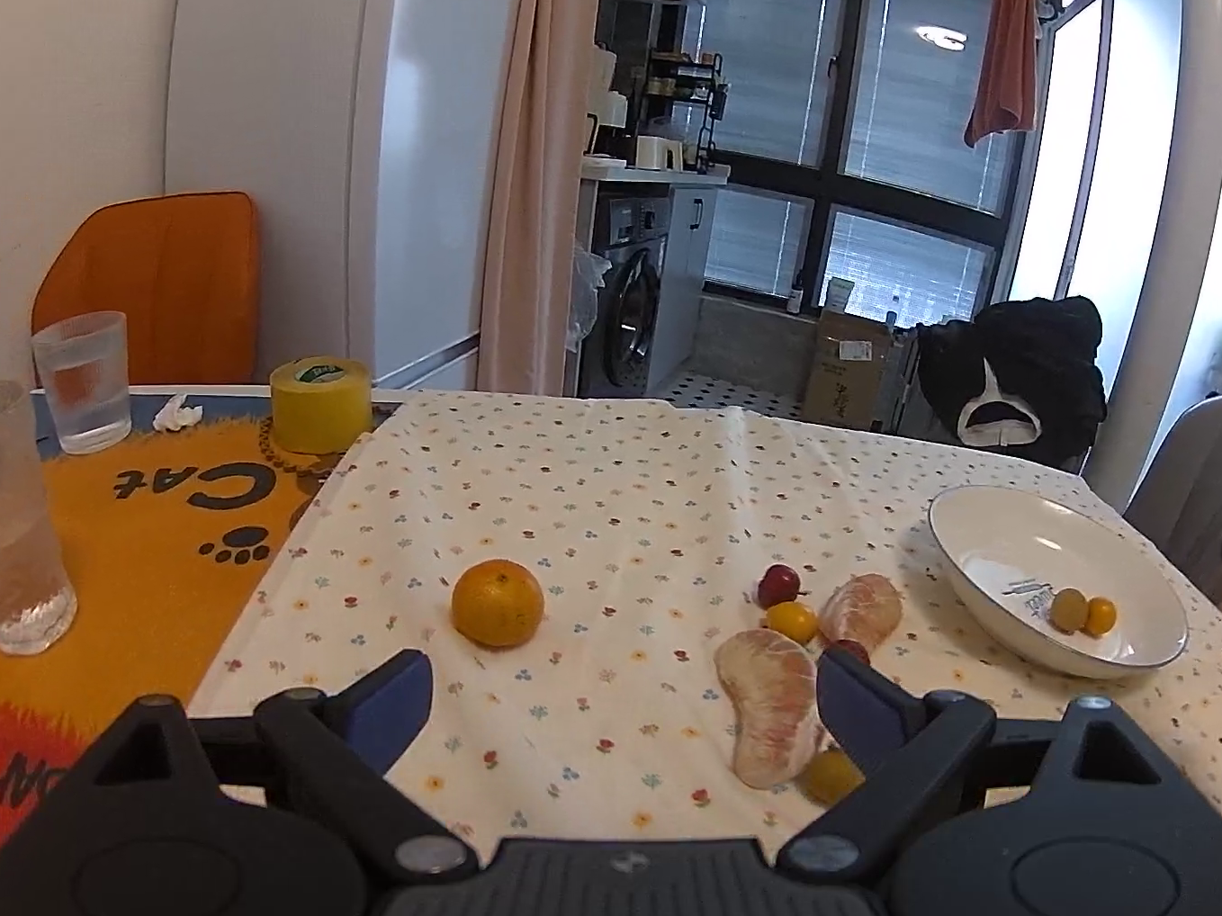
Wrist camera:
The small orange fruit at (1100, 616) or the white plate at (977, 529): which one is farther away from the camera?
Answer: Probably the white plate.
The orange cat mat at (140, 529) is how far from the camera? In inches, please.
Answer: About 14 inches from the camera.
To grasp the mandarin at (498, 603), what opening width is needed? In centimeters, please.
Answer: 4 centimeters or so.
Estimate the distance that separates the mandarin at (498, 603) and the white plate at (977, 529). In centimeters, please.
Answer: That's roughly 34 centimeters.
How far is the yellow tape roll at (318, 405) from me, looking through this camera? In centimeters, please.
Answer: It's about 44 centimeters away.
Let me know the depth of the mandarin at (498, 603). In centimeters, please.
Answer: It's roughly 30 centimeters from the lens.
